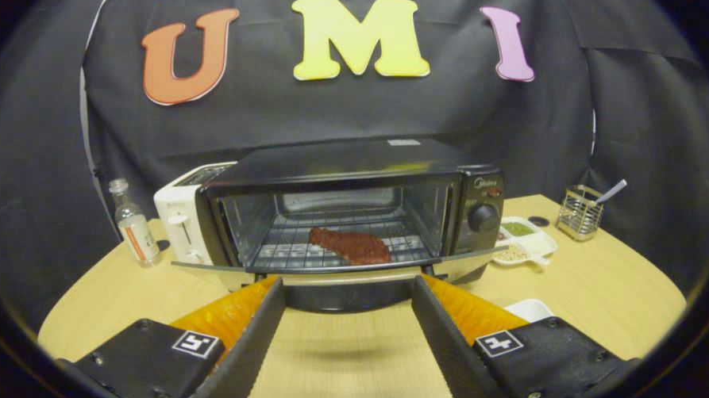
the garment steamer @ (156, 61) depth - no garment steamer visible
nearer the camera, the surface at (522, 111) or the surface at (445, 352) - the surface at (445, 352)
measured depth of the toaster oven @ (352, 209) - 49.2 cm
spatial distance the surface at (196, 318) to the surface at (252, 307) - 3.1 cm
